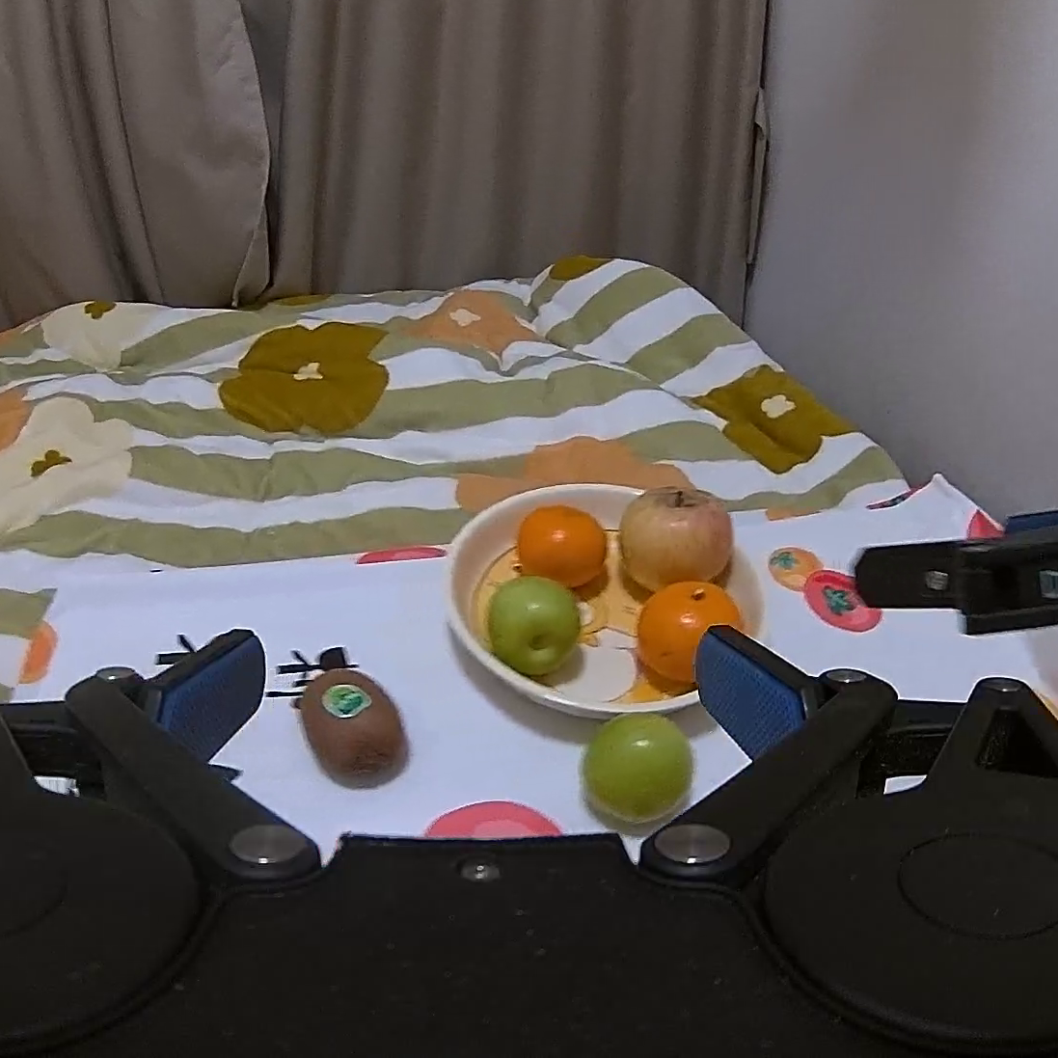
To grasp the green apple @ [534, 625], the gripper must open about 5.3 centimetres.
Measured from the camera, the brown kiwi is 32.9 centimetres away.
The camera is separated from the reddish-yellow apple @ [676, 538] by 41.4 centimetres.
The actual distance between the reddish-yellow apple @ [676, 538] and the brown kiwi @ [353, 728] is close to 21.5 centimetres.
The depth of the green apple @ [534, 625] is 37.5 centimetres.
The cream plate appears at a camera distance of 44.8 centimetres.
